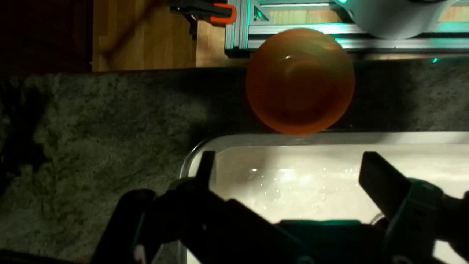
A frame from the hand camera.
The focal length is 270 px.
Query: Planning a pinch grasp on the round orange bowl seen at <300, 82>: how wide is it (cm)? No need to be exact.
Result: Somewhere near 12 centimetres.
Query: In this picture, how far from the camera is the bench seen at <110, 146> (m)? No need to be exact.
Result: It's about 0.39 metres away.
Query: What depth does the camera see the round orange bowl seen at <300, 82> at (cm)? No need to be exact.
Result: Roughly 34 centimetres.
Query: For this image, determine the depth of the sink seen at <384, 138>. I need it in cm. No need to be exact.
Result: I'd say 34 centimetres.
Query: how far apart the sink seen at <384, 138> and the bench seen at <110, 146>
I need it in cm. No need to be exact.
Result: I'd say 37 centimetres.
